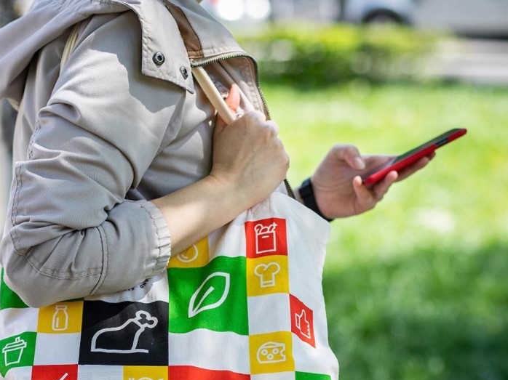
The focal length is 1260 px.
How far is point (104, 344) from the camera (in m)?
1.42
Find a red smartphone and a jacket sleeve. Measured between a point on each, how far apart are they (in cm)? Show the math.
Red smartphone: pixel (413, 155), depth ≈ 165.4 cm
Jacket sleeve: pixel (92, 175), depth ≈ 134.4 cm
Offset in the image plane ≈ 39.8 cm
Depth offset = 165.4 − 134.4 = 31.0 cm
Total distance = √(offset in the image plane² + depth offset²) = √(39.8² + 31.0²) = 50.4 cm
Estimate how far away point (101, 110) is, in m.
1.34
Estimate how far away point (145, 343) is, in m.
1.42
